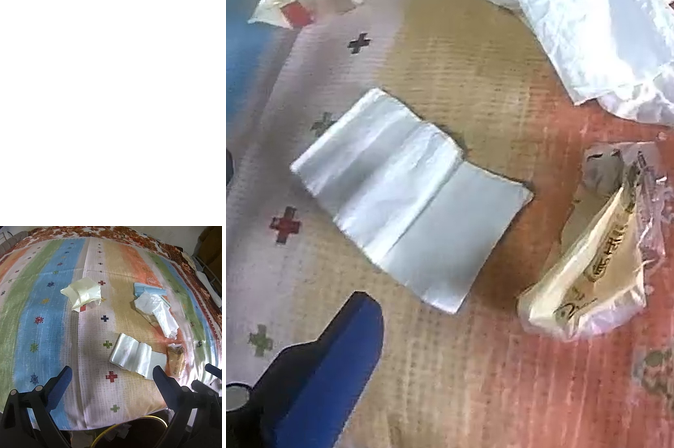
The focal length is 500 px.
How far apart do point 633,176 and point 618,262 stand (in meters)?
0.032

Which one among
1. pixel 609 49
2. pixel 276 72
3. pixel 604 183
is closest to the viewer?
pixel 604 183

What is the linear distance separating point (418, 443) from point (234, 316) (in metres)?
0.117

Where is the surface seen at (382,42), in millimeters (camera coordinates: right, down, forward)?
(-43, -105, 280)

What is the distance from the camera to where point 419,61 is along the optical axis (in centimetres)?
26.5

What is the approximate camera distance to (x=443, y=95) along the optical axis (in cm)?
25.0

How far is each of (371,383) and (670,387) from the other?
0.124 m

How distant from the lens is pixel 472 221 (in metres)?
0.209

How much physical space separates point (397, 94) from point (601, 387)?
176 millimetres

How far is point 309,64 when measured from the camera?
29.5cm

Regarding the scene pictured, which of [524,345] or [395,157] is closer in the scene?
[524,345]

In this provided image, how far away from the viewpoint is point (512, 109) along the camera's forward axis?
0.772 ft

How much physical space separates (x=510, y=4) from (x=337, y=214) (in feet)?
0.434

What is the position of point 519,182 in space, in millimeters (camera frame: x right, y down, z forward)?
(31, -18, 219)

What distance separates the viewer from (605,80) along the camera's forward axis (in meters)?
0.205

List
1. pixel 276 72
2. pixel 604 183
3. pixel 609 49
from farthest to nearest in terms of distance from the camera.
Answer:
pixel 276 72, pixel 609 49, pixel 604 183

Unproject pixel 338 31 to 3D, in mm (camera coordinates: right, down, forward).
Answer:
(-76, -120, 299)

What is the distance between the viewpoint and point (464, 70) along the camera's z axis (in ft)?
0.828

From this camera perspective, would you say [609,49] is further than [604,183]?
Yes

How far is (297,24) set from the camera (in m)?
0.299

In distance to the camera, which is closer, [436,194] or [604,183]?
[604,183]

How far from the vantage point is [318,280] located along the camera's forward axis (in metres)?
0.233

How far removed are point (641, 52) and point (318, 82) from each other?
7.28 inches
